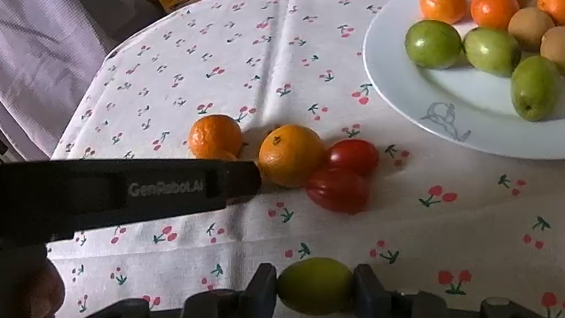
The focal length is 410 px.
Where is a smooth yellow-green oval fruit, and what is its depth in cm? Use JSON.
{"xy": [316, 285], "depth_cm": 13.1}
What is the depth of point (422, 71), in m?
0.229
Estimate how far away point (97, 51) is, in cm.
54.2
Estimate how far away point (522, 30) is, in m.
0.206
